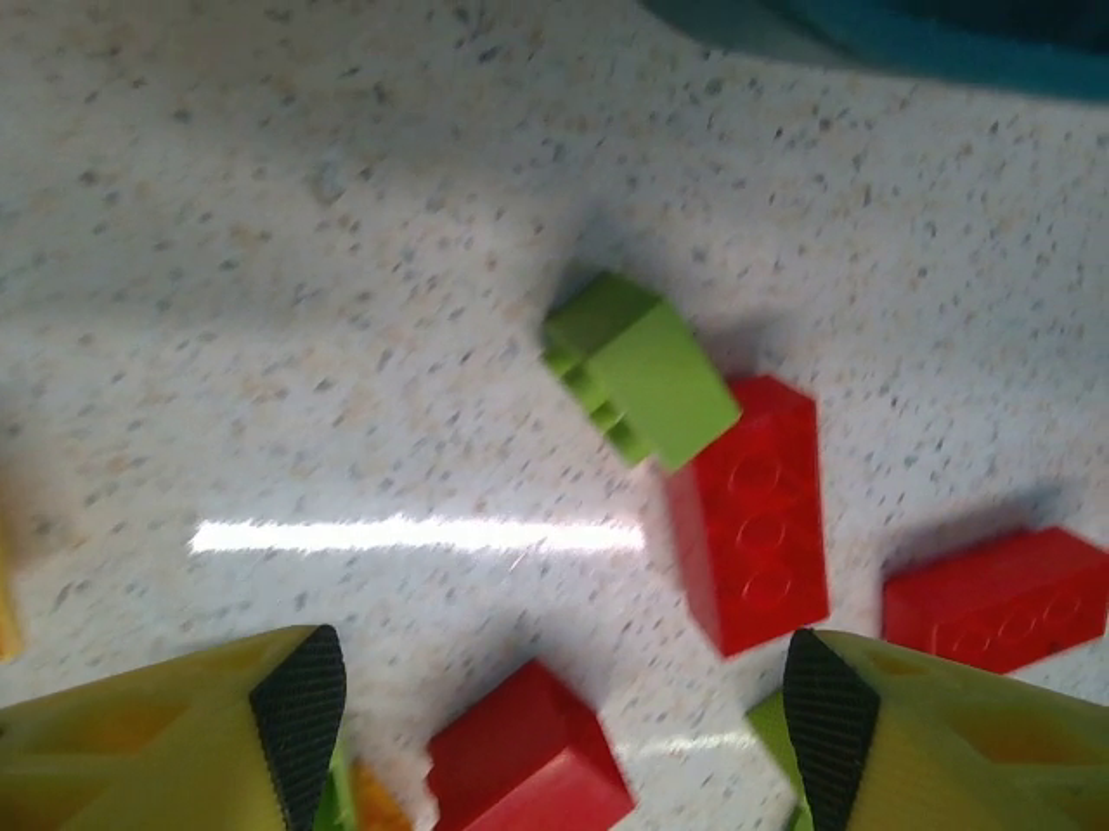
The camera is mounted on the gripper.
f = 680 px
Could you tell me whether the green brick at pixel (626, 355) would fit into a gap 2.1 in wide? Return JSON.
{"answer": true}
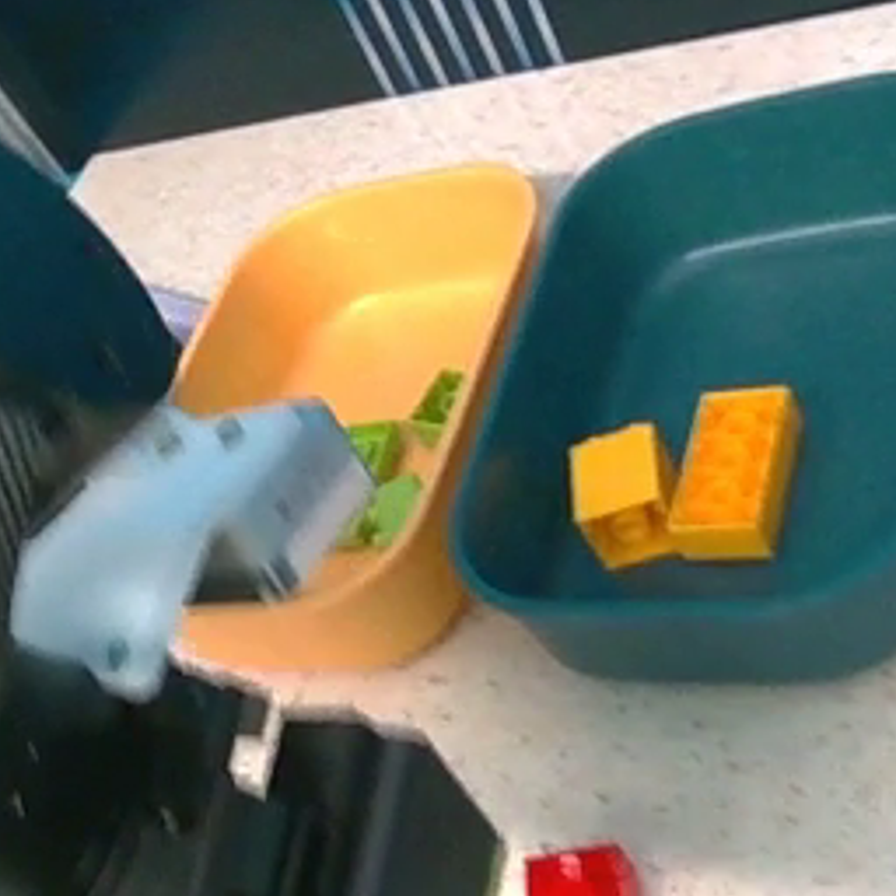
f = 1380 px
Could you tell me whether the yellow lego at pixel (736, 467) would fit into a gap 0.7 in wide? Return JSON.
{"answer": false}
